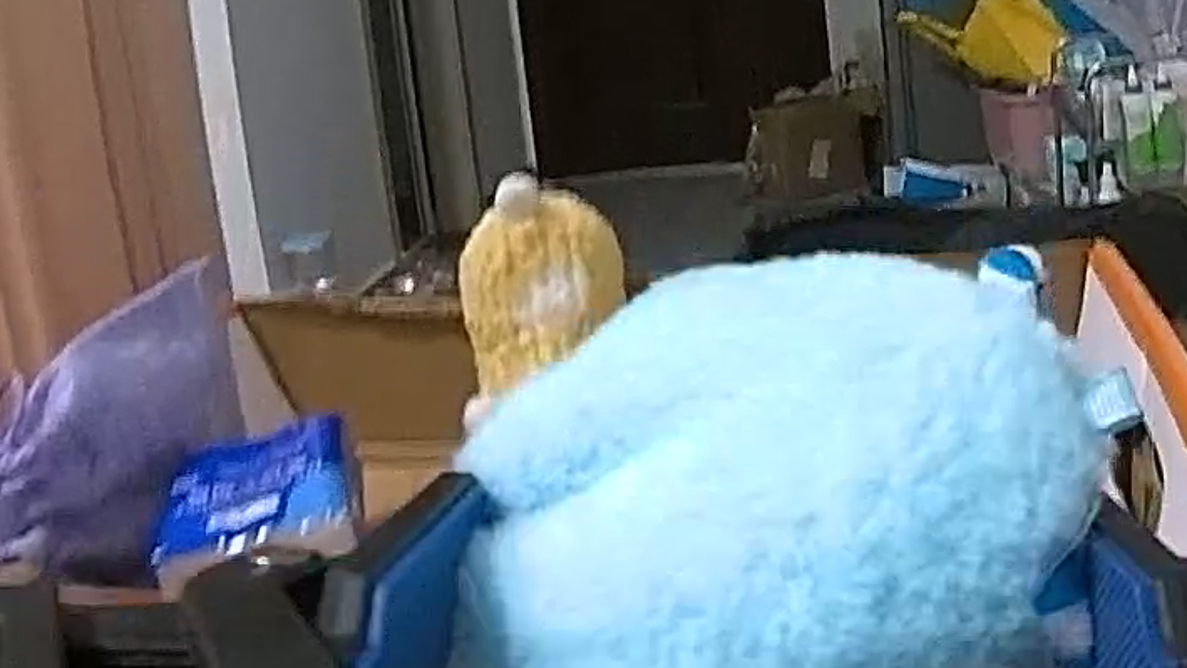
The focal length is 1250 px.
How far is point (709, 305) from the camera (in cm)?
14.3
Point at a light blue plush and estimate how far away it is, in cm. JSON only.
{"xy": [777, 503], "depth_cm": 11.5}
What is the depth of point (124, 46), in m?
0.479
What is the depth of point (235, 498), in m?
0.299
